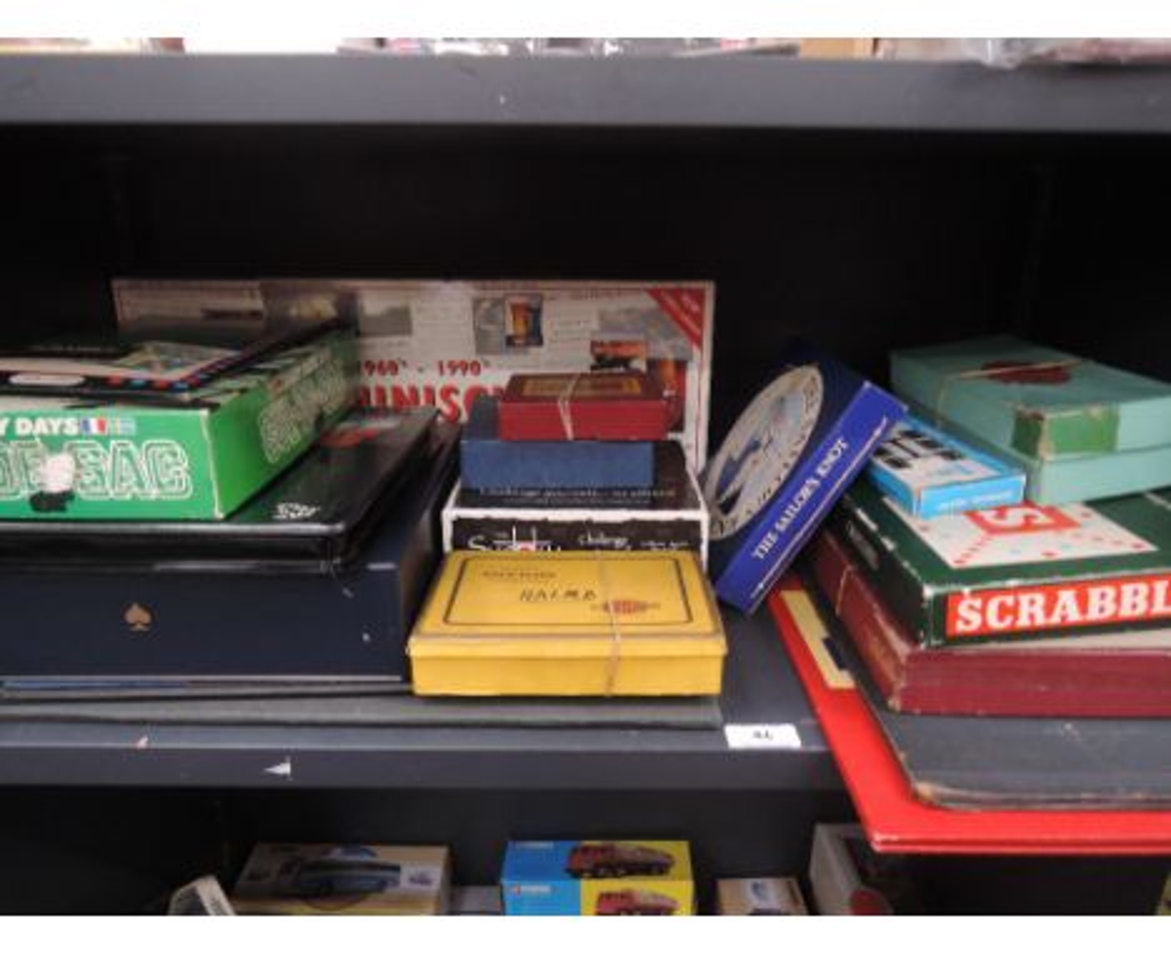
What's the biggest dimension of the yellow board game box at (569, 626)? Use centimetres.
15.4 centimeters
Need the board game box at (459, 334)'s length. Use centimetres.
41.8 centimeters
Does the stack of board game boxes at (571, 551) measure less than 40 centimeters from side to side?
yes
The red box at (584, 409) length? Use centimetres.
9.8 centimeters
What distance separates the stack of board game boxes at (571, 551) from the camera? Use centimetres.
57.1 centimeters
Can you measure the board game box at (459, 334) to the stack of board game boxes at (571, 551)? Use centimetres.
20.8 centimeters
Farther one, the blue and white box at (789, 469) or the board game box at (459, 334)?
the board game box
